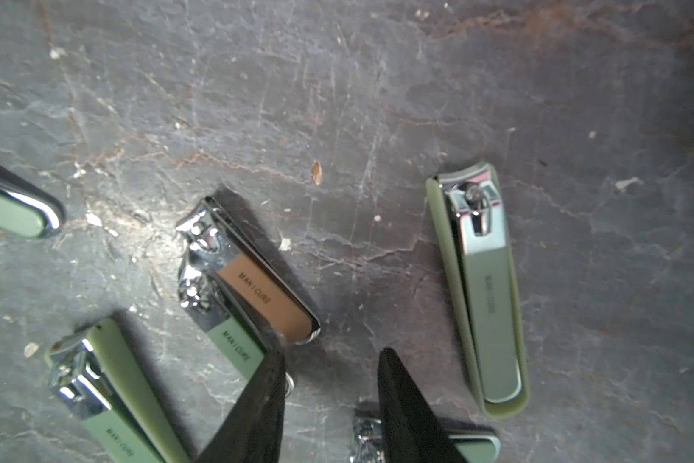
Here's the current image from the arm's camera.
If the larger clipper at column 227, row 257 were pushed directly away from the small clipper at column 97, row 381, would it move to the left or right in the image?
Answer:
right
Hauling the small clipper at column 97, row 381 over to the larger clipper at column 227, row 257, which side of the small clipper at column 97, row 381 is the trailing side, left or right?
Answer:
left
